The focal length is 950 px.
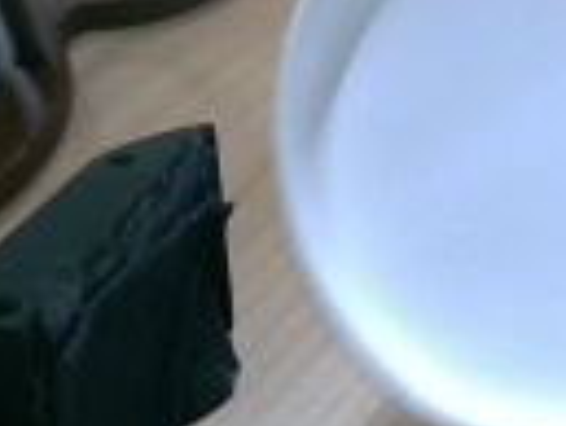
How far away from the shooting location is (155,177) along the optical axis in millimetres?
94

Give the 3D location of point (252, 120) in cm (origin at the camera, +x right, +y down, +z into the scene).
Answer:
(-0.7, -2.5, 26.5)

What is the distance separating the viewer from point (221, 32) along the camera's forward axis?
11.30 inches

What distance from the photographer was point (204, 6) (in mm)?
294

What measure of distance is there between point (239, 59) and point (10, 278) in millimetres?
209

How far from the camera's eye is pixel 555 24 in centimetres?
10.5

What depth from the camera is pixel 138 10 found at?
28.6 centimetres

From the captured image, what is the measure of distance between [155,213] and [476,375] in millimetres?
40

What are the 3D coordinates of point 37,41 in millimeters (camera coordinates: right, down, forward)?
(-62, -45, 265)

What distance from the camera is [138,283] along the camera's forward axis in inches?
3.34

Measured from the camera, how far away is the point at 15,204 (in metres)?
0.25

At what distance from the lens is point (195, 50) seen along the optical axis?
28.3 cm

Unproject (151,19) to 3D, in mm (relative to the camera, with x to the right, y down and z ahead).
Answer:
(-37, -57, 289)

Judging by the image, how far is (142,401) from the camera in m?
0.09
